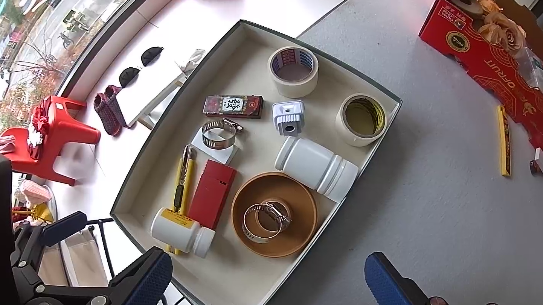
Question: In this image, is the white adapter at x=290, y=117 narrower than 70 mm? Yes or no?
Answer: yes

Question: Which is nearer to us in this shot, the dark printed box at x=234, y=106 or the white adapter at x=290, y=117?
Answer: white adapter

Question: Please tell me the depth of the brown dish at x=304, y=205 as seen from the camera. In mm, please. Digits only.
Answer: 219

